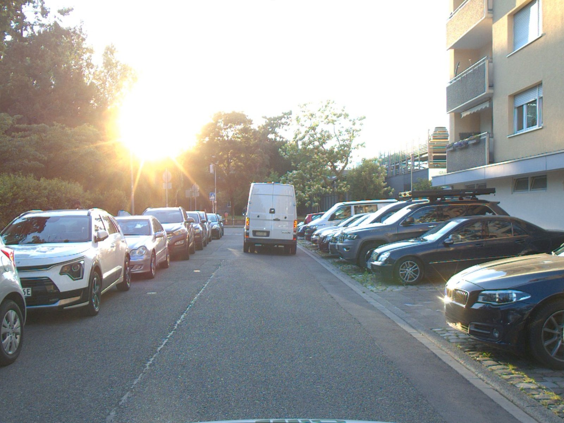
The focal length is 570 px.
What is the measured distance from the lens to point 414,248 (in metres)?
12.6

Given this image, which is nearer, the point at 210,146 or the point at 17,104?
the point at 17,104

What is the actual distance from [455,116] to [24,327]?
23.4 meters

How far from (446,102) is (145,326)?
71.0ft

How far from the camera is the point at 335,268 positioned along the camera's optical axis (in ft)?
54.8

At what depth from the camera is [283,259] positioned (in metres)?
18.8

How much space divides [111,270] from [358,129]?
169ft

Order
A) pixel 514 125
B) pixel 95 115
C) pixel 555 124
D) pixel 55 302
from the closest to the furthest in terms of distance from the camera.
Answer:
pixel 55 302, pixel 555 124, pixel 514 125, pixel 95 115

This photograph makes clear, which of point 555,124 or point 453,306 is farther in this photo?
point 555,124

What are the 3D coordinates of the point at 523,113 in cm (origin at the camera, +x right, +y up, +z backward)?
(863, 334, -2048)

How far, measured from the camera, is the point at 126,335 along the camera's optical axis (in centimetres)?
695

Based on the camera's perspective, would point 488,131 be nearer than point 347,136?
Yes

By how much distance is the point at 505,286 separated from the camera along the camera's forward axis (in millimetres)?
5940

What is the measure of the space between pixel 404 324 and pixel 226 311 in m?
2.65

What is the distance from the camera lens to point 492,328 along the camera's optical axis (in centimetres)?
589

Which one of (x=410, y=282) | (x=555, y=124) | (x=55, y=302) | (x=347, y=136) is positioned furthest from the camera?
(x=347, y=136)

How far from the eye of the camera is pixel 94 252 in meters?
8.33

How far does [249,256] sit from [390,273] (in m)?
8.35

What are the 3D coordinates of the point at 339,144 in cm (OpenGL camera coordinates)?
(618, 688, -6115)

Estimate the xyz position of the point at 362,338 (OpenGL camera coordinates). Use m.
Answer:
(1.00, -1.50, -7.07)

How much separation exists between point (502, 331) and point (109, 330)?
4660 millimetres

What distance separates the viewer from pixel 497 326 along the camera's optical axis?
587 centimetres

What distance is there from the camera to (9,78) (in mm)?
40989
